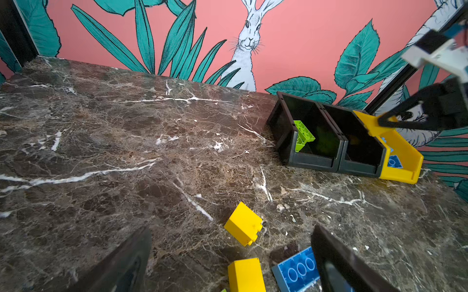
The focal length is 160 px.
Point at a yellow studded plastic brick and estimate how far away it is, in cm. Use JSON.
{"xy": [242, 225], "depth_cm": 22.1}
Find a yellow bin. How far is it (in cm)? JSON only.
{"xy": [407, 174], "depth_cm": 40.1}
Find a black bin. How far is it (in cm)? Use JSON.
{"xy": [309, 113], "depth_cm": 44.5}
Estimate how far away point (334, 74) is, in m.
0.628
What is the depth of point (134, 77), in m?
0.427
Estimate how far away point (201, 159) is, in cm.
31.3
